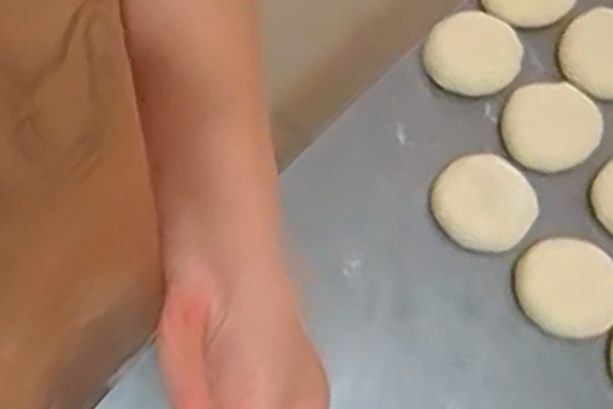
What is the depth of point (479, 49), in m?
0.634
